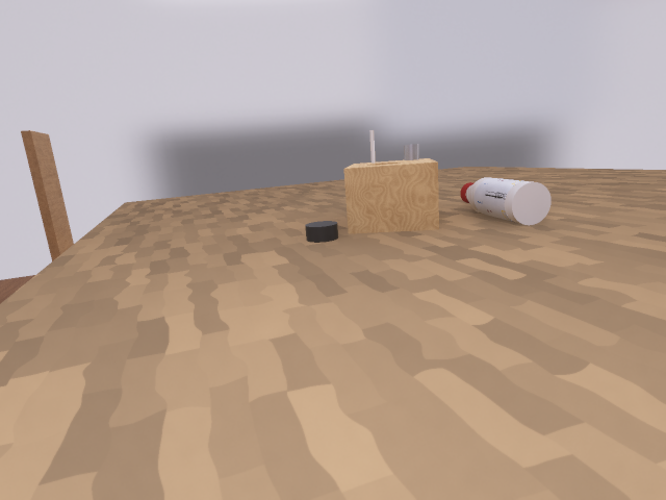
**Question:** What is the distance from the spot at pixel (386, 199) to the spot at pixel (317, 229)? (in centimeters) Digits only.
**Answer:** 9.1

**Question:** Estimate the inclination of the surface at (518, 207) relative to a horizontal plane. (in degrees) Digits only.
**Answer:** 90

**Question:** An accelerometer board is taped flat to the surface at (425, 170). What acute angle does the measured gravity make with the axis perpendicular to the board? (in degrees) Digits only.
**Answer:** 90

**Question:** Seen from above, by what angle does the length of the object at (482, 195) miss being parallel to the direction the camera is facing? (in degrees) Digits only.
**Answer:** 9

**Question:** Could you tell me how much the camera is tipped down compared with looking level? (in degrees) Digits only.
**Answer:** 14

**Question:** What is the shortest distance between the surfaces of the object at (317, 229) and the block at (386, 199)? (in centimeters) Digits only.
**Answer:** 1.7

